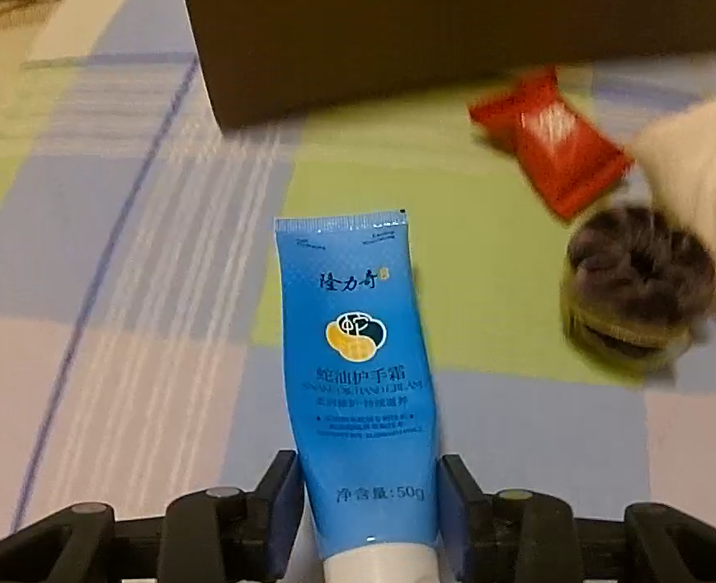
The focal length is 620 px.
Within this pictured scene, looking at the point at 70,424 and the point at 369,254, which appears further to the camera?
the point at 70,424

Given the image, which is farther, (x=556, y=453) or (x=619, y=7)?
(x=619, y=7)

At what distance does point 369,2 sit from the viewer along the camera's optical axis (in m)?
0.25

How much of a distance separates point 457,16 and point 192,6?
0.12m

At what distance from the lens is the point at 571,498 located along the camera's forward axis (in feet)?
0.63

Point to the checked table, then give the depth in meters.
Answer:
[74, 257], 0.251 meters

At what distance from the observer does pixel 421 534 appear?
141 mm

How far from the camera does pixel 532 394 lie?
213mm

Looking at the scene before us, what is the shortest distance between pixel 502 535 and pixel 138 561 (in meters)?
0.06

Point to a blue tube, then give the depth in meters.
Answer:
(359,364), 0.161 meters

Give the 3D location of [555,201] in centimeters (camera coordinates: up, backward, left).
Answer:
(3.9, -25.5, -8.5)

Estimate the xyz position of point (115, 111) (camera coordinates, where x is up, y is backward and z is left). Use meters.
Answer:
(0.097, -0.303, 0.130)

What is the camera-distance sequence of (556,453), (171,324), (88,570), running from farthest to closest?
(171,324) → (556,453) → (88,570)

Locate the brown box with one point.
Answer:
(470, 1)

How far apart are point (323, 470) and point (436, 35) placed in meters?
0.21

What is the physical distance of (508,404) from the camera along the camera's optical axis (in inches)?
8.33

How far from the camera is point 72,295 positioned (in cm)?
24.0

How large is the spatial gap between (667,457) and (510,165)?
0.483 feet

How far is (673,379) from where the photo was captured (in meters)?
0.21

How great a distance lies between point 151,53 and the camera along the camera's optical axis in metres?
0.33
